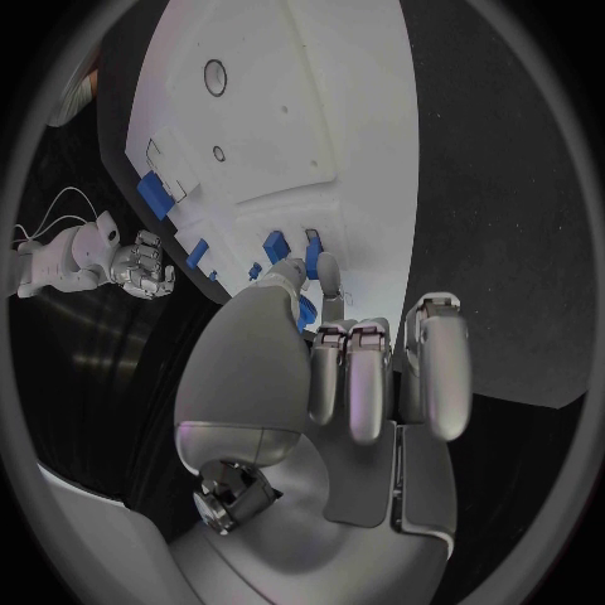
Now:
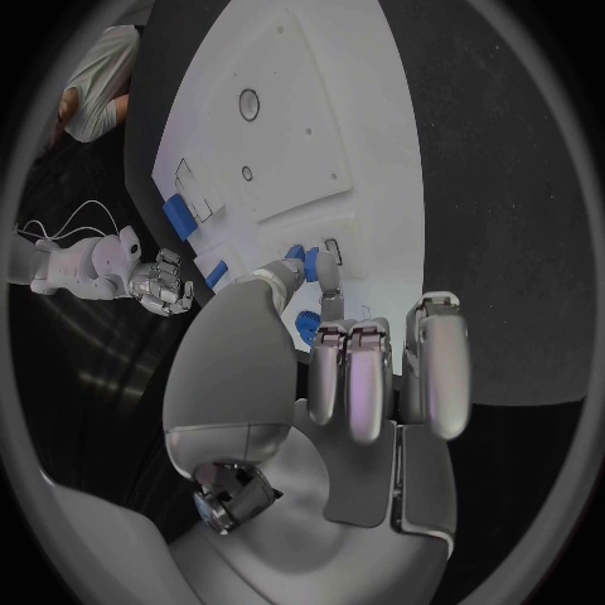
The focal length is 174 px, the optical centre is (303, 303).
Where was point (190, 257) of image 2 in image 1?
[171, 233]
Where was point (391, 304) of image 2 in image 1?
[376, 298]
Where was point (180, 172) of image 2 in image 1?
[150, 152]
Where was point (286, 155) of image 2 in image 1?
[261, 136]
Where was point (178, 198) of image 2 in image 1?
[152, 176]
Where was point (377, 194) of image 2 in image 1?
[364, 186]
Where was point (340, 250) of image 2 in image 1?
[322, 240]
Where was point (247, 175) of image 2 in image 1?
[219, 156]
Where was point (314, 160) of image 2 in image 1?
[292, 144]
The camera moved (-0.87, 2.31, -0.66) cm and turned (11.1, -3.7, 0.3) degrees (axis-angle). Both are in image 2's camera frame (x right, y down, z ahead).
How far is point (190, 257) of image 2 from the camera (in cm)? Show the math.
Match in image 1: (171, 233)
Lens distortion: too large to triangulate
Depth ≈ 36.5 cm
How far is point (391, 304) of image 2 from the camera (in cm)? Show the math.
Match in image 1: (376, 298)
Lens distortion: too large to triangulate
Depth ≈ 16.4 cm
